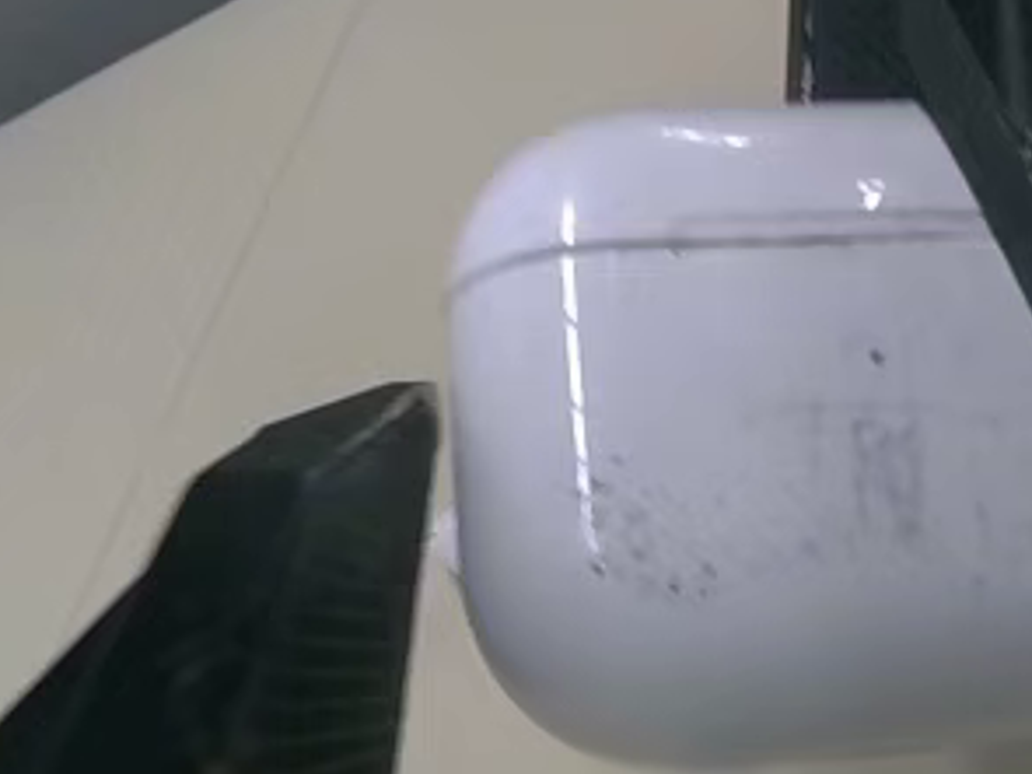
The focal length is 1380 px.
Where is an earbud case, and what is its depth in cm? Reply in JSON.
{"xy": [827, 429], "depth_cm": 8.4}
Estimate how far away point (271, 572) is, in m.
0.072
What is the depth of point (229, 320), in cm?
41.0
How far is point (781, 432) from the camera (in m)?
0.083
